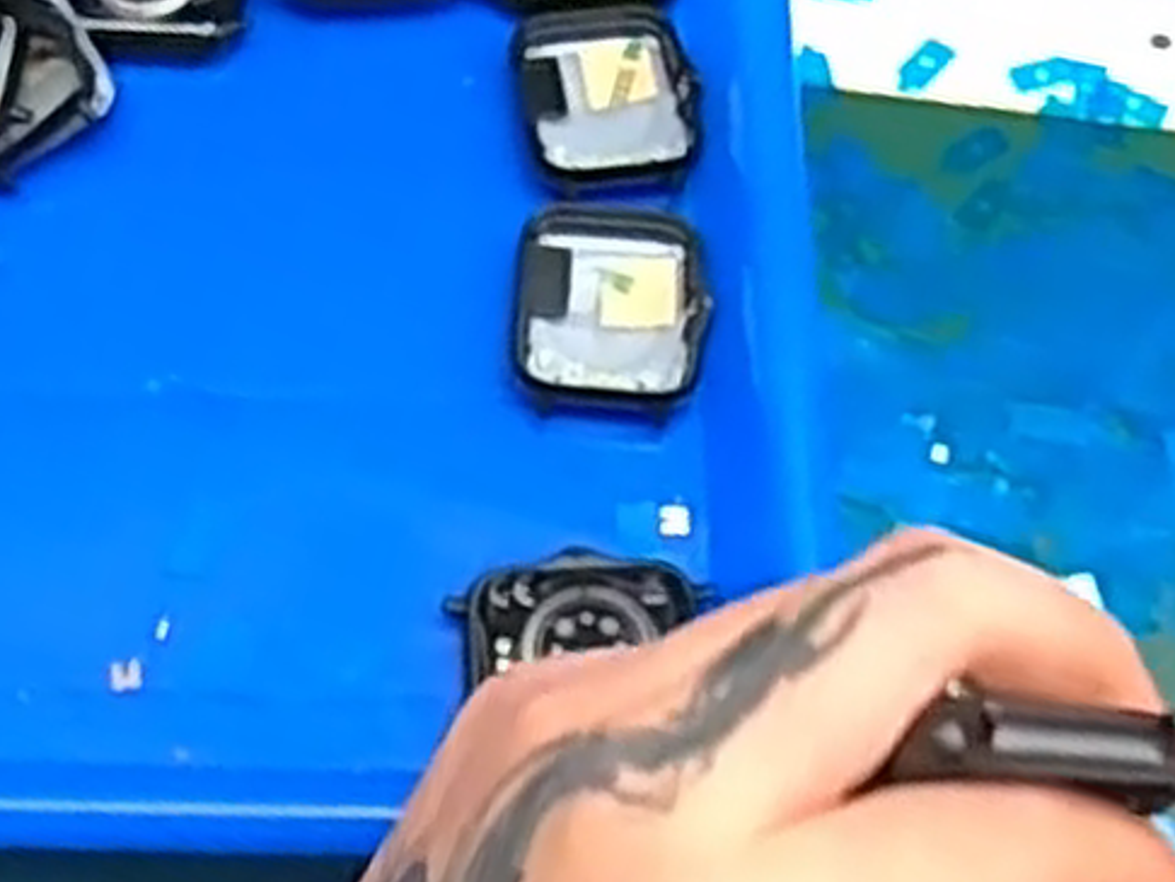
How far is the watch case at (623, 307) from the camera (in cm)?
36.2
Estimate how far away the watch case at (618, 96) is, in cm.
38.9
